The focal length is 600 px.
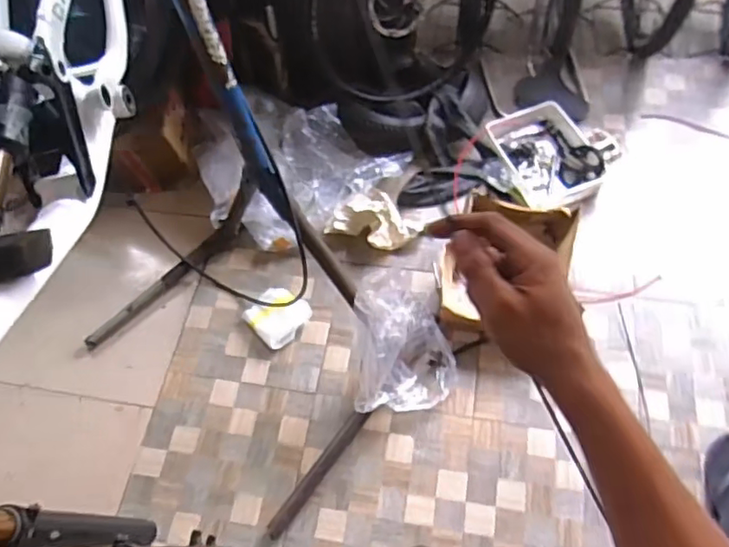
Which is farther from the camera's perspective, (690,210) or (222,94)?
(690,210)

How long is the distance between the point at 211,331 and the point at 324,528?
585 millimetres

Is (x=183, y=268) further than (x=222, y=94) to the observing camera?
Yes

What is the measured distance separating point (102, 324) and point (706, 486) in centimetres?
153.1

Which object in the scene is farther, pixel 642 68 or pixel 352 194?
pixel 642 68

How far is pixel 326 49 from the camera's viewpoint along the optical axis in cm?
170.6

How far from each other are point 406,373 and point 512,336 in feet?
3.568

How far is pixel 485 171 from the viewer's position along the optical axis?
1.794 metres

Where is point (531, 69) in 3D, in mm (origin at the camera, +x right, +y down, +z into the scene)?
(562, -687, 2022)

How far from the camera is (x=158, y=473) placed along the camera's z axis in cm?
143.8

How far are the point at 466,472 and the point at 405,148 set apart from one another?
971 millimetres

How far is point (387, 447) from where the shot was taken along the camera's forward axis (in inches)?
57.01

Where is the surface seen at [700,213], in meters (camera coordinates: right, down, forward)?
(0.970, -0.174, 1.730)

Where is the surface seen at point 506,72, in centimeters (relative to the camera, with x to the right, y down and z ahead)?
(48.0, -67.9, 202.3)

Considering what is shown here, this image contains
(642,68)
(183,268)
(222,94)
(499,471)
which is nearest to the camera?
(222,94)

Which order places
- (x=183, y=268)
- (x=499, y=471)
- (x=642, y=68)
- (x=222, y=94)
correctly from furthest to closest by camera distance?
(x=642, y=68) → (x=183, y=268) → (x=499, y=471) → (x=222, y=94)

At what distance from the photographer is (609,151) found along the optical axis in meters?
1.822

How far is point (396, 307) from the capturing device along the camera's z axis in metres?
1.394

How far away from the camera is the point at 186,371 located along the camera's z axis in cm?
156.5

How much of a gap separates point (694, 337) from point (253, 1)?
1466 mm

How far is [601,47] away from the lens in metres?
2.232

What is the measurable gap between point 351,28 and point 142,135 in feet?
2.263

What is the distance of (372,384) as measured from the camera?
1.370m
